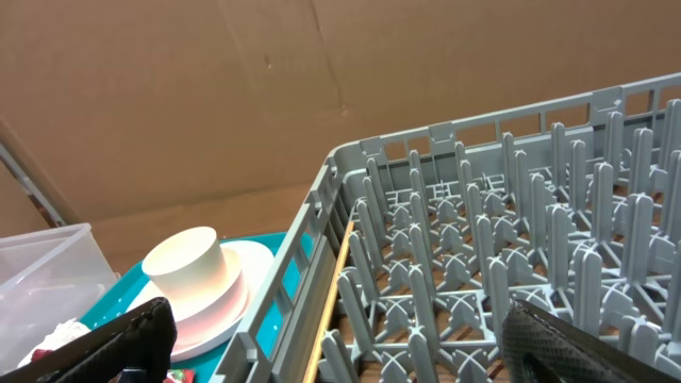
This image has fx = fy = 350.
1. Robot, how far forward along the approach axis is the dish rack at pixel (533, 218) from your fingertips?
0.211 metres or so.
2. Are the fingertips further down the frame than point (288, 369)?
No.
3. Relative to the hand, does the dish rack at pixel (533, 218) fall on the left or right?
I'd say right.
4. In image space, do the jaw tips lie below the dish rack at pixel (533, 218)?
Yes.
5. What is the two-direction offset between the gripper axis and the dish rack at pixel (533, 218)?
Shift 0.182 metres to the right and 0.087 metres down.
